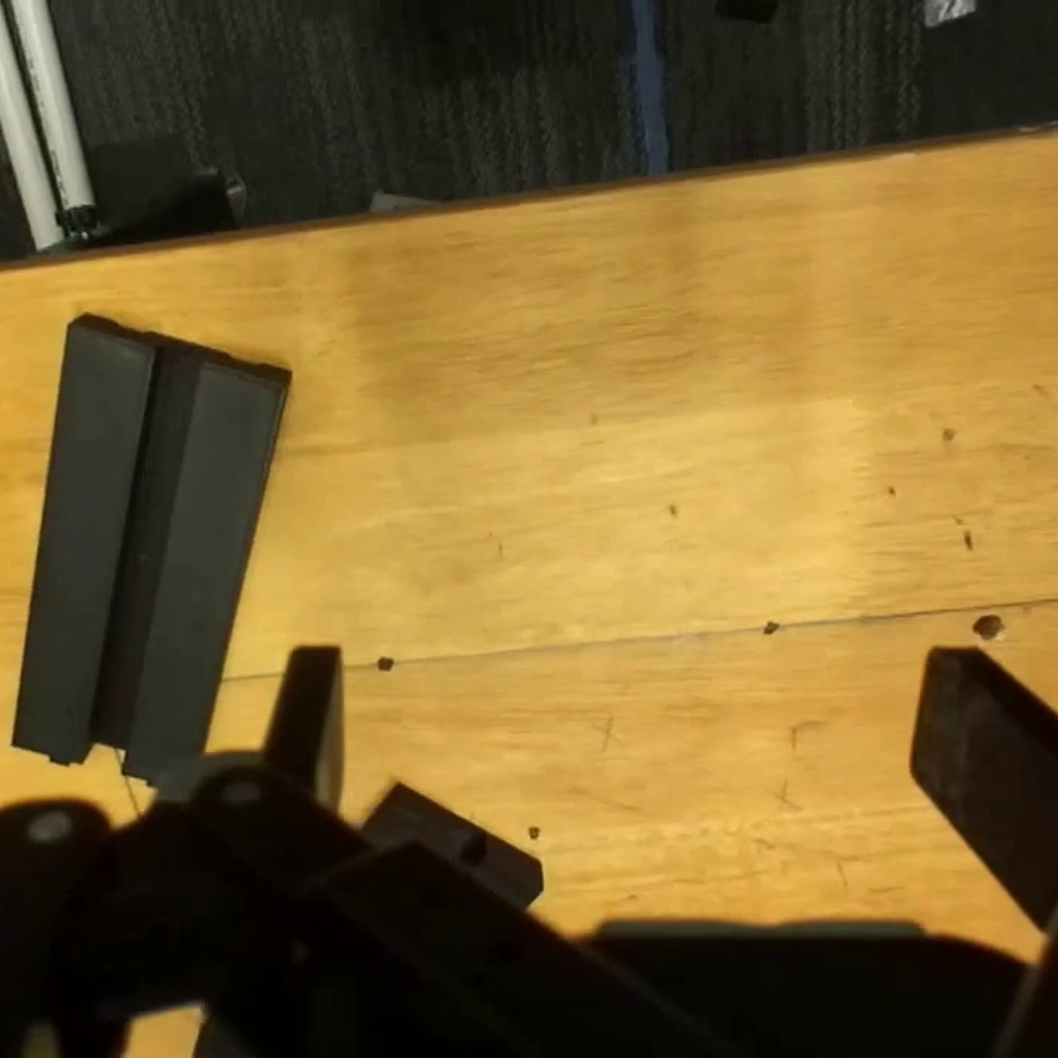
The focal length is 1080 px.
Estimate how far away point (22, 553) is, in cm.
35.6
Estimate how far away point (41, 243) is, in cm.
108.8
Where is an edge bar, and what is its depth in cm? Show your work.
Pixel: (156, 550)
Endpoints: (40, 531), (244, 579)
Size in the image = √((244 − 40)² + (579 − 531)²) = 210 px
Physical size ≈ 6.4 cm
Depth = focal length × physical size / size in the image = 1080 × 6.4 / 210 = 32.9 cm
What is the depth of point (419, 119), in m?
1.08
